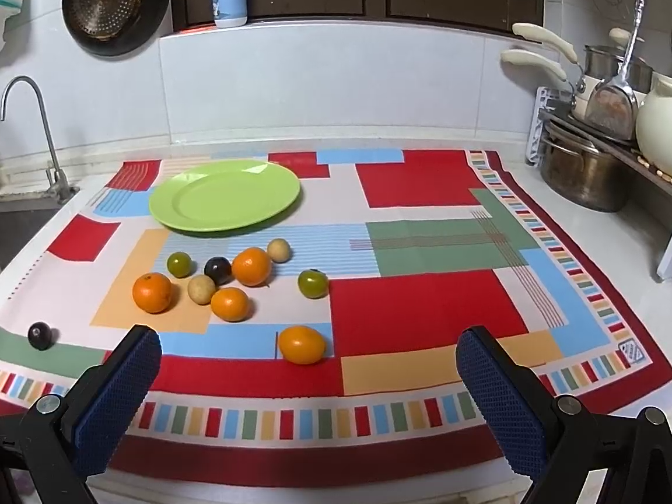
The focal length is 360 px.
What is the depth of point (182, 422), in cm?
22.2
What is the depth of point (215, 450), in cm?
20.4
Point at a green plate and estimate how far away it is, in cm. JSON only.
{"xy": [214, 196], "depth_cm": 51.9}
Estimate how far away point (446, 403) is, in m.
0.23
